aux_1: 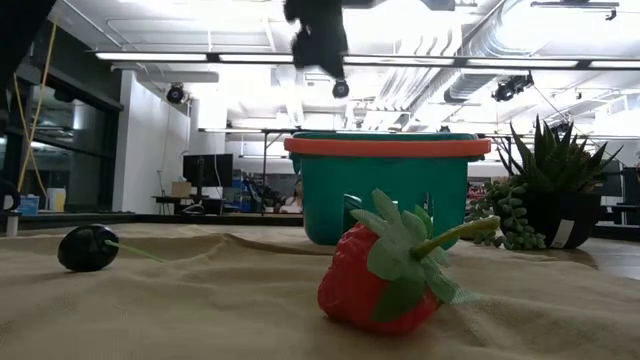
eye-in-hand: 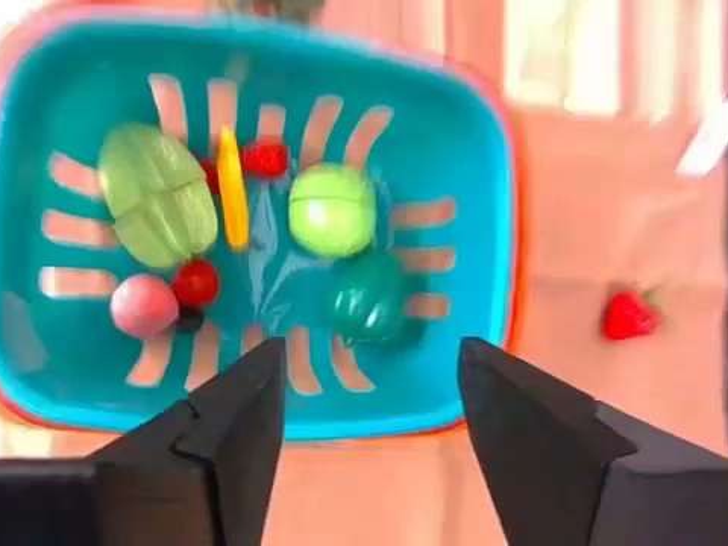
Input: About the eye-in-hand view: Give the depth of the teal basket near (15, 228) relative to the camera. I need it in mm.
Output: 189 mm
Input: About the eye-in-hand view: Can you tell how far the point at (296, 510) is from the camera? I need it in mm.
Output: 284 mm
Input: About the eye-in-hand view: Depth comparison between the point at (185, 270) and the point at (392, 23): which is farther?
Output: the point at (392, 23)
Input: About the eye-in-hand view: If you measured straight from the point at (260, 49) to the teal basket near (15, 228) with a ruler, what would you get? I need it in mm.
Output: 122 mm
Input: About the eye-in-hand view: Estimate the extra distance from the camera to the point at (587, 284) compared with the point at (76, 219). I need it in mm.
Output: 98 mm
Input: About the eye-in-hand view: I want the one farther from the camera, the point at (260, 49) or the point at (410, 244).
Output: the point at (410, 244)
